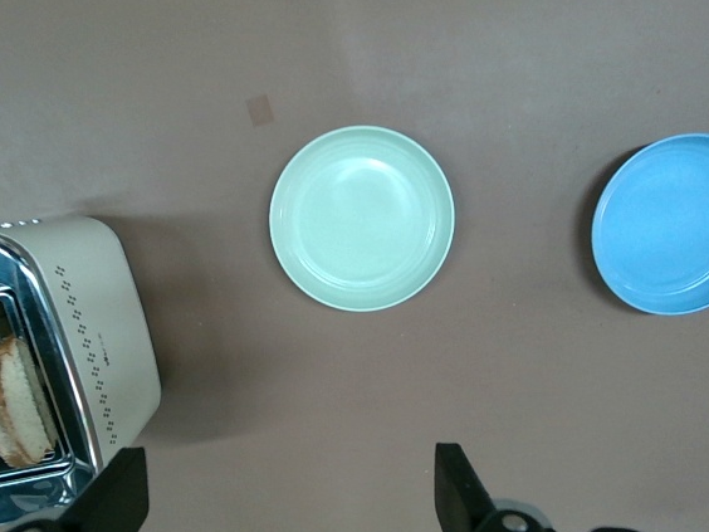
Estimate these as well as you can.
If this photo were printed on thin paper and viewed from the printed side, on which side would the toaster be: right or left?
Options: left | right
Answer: left
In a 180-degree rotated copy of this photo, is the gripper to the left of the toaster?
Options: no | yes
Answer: yes
